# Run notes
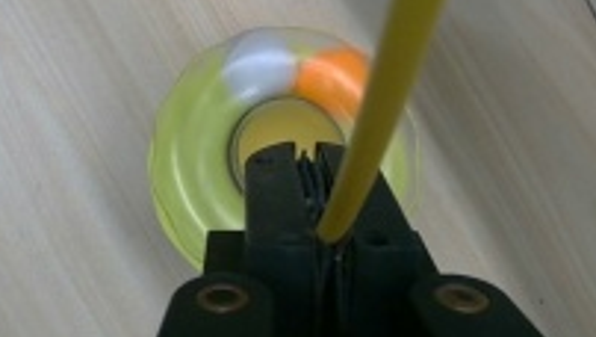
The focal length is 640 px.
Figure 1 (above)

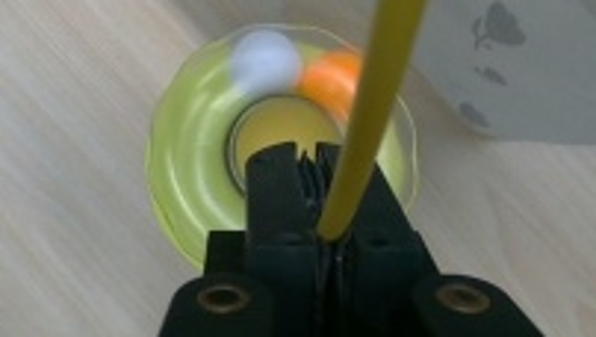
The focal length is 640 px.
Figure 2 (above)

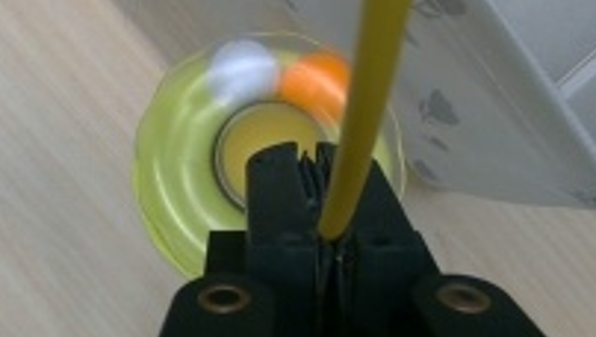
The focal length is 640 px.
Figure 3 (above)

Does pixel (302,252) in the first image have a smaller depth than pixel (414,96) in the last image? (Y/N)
Y
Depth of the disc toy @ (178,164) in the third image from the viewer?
~172 millimetres
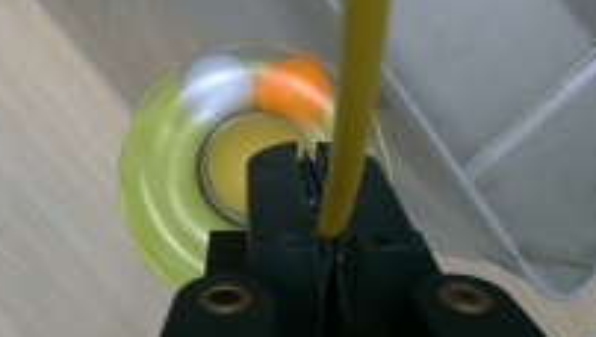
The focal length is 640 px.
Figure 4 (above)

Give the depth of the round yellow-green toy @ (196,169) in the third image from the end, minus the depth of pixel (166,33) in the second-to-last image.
-218 millimetres
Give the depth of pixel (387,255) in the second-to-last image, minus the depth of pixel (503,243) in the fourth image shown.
-192 millimetres
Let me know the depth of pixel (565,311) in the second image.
~375 millimetres
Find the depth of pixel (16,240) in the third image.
~381 millimetres
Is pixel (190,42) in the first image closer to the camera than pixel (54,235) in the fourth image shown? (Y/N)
Y
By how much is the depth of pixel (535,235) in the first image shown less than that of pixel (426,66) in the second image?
72 millimetres
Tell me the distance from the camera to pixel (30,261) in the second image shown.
~339 millimetres
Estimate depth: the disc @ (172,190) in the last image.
~172 millimetres
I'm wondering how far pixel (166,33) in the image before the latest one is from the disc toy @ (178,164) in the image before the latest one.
~239 millimetres
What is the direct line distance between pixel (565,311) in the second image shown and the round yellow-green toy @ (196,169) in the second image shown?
~281 millimetres
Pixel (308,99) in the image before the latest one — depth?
~175 millimetres
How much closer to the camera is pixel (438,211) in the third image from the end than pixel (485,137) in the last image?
113 millimetres
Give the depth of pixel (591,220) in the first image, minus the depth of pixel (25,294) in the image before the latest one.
-114 millimetres
